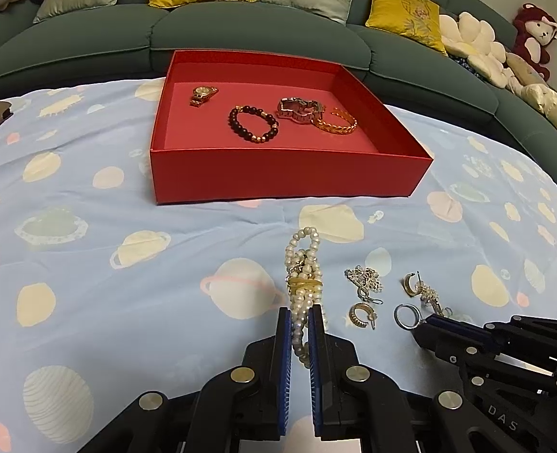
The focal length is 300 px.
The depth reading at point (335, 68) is 38.8 centimeters.
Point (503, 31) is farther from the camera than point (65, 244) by 106.2 centimeters.
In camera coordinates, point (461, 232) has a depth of 26.4 centimeters.
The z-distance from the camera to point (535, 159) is 79.5 centimeters.
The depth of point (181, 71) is 34.0 centimeters.
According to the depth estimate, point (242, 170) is 20.8 centimeters from the camera.
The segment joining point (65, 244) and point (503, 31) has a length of 236.8 centimeters.
